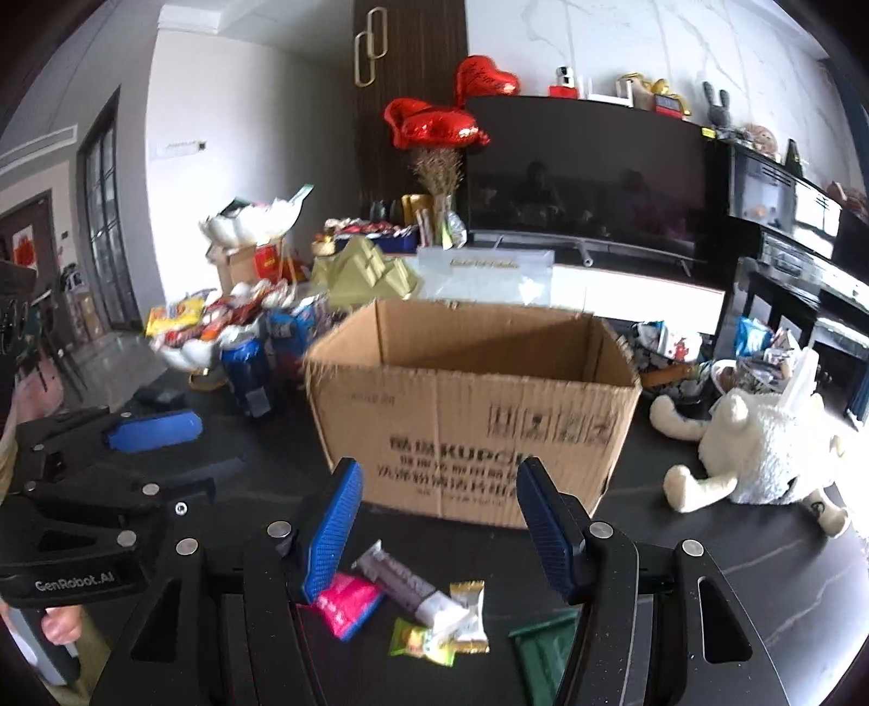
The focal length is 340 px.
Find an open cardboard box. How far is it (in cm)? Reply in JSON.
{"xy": [472, 413], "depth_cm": 20.9}
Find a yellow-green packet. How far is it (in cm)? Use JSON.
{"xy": [423, 641], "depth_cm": 17.5}
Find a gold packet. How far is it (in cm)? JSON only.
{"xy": [467, 598], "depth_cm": 20.9}
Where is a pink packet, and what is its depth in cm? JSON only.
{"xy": [347, 603], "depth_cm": 19.2}
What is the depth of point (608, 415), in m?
0.19
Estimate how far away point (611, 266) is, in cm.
121.7
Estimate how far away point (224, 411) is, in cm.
42.7
